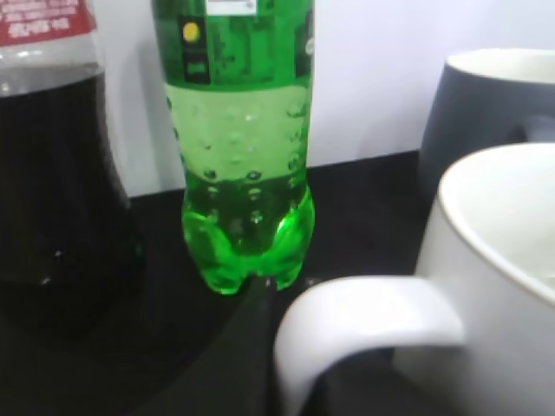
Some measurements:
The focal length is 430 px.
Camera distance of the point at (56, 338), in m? About 0.168 m.
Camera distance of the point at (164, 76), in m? About 0.156 m.
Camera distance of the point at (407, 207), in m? About 0.252 m.
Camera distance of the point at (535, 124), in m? About 0.180 m.
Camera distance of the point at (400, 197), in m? About 0.264 m.
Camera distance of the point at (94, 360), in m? About 0.159 m.
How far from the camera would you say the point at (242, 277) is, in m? About 0.183 m.
